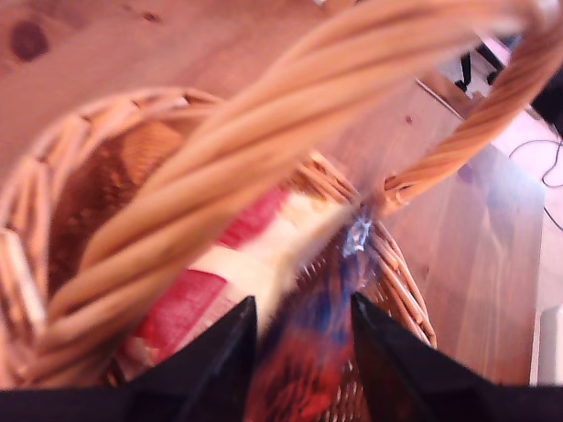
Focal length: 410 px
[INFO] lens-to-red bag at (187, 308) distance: 174 mm
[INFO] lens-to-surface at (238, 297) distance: 176 mm
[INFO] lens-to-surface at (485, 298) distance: 403 mm
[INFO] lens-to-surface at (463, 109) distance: 549 mm
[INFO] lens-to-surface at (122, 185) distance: 244 mm
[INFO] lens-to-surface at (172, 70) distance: 368 mm
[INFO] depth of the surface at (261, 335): 171 mm
